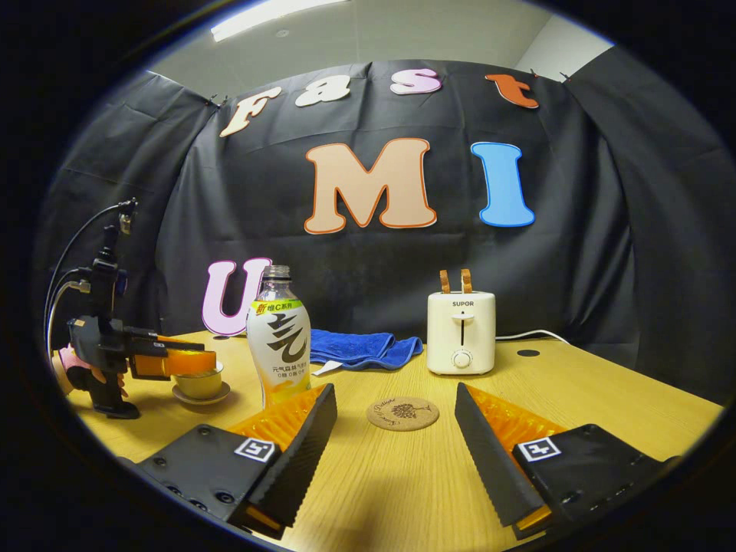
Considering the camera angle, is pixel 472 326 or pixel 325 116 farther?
pixel 325 116

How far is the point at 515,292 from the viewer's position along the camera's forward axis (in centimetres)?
65.5

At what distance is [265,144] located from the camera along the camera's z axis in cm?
90.9

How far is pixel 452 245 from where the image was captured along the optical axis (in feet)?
2.364

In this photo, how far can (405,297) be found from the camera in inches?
29.84

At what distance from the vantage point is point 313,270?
828mm

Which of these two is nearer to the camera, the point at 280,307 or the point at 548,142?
the point at 280,307

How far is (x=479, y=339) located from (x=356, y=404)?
269mm

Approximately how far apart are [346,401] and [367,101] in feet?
3.714

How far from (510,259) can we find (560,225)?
9.05 inches

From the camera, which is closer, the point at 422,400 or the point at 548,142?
the point at 422,400

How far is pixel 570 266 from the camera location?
1.962 feet

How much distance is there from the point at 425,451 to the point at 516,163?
918 mm

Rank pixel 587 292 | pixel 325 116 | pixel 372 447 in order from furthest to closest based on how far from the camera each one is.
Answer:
pixel 325 116
pixel 587 292
pixel 372 447

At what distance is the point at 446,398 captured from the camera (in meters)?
0.357

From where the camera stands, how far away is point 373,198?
758 mm

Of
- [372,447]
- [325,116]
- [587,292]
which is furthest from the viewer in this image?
[325,116]

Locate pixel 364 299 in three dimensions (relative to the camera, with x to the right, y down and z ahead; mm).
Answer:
(-12, 85, 792)

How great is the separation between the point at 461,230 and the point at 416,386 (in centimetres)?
53.8

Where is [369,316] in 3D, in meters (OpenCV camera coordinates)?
(0.005, 0.147, 0.787)

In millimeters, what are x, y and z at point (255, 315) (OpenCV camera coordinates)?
(-126, 48, 251)

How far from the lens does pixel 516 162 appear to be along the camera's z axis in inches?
25.56

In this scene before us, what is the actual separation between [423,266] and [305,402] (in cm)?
66.2
